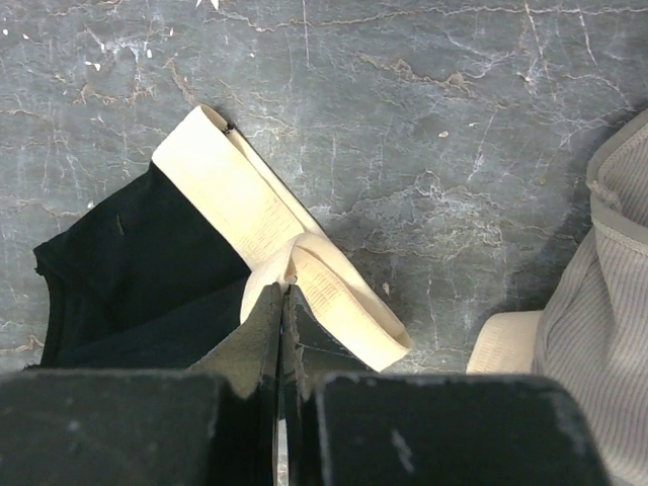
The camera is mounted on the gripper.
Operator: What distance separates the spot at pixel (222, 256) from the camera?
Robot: 22 centimeters
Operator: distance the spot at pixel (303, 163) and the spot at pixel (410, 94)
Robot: 6 centimeters
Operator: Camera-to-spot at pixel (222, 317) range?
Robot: 24 centimeters
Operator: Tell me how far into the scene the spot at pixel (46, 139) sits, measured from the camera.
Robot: 23 centimeters
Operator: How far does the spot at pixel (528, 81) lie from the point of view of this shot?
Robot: 18 centimeters
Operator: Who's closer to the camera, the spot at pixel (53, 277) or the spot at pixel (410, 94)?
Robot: The spot at pixel (410, 94)
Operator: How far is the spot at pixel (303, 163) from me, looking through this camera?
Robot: 21 centimeters
